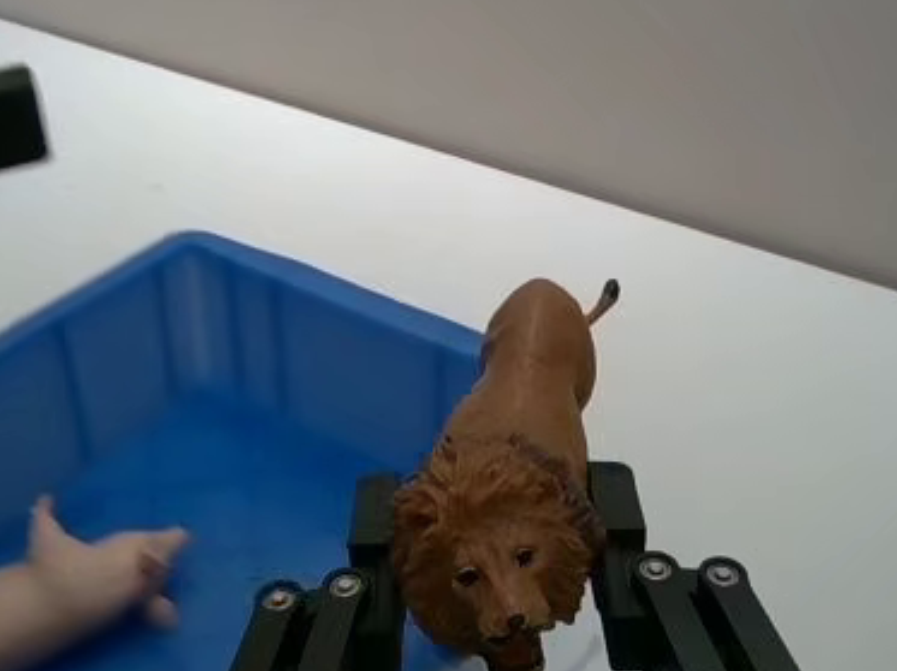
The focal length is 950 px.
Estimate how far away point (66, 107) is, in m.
0.620
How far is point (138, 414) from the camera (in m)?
0.371
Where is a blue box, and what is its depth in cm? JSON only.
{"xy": [220, 318], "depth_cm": 37.9}
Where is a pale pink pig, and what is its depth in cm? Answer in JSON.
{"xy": [3, 616], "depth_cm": 27.2}
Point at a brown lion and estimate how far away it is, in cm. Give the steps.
Position in the image: (518, 479)
Endpoints: (431, 452), (593, 508)
Size in the image = √((593 - 431)² + (508 - 452)²) = 171 px
Actual size ≈ 2.7 cm
Distance = focal length × actual size / size in the image = 950 × 2.7 / 171 = 15.0 cm
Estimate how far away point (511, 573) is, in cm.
13.7
